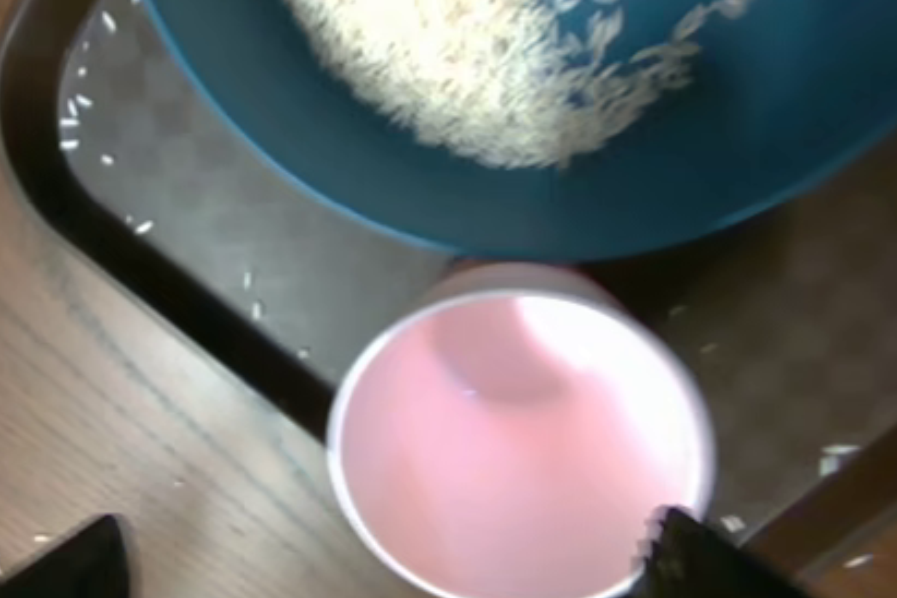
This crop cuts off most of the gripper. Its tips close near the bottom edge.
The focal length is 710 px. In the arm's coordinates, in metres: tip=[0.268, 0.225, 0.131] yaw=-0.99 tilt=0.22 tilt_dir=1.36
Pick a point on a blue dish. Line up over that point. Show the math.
Blue dish: at (887, 1)
Where the gripper would land: (445, 310)
Offset right in the picture ≈ 0.099 m
Offset up in the picture ≈ 0.083 m
Picture right, in the arm's axes = (cos(yaw), sin(yaw)) = (cos(-0.99), sin(-0.99)) = (0.549, -0.836)
Picture up, in the arm's axes = (-sin(yaw), cos(yaw)) = (0.836, 0.549)
Move = offset right · picture right + offset up · picture up = 0.099 · (0.549, -0.836) + 0.083 · (0.836, 0.549) = (0.124, -0.037) m
New position = tip + move = (0.268, 0.225) + (0.124, -0.037) = (0.392, 0.188) m
Distance to move = √(0.124² + (-0.037)²) = 0.129 m
Already lined up (within 0.02 m)? 0.129 ≥ 0.02, so no
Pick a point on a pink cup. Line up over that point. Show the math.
Pink cup: at (518, 435)
Where the gripper would land: (445, 310)
Offset right in the picture ≈ 0.024 m
Offset up in the picture ≈ -0.035 m
Picture right, in the arm's axes = (cos(yaw), sin(yaw)) = (cos(-0.99), sin(-0.99)) = (0.549, -0.836)
Picture up, in the arm's axes = (-sin(yaw), cos(yaw)) = (0.836, 0.549)
Move = offset right · picture right + offset up · picture up = 0.024 · (0.549, -0.836) + (-0.035) · (0.836, 0.549) = (-0.016, -0.039) m
New position = tip + move = (0.268, 0.225) + (-0.016, -0.039) = (0.252, 0.186) m
Distance to move = √((-0.016)² + (-0.039)²) = 0.042 m
Already lined up (within 0.02 m)? 0.042 ≥ 0.02, so no
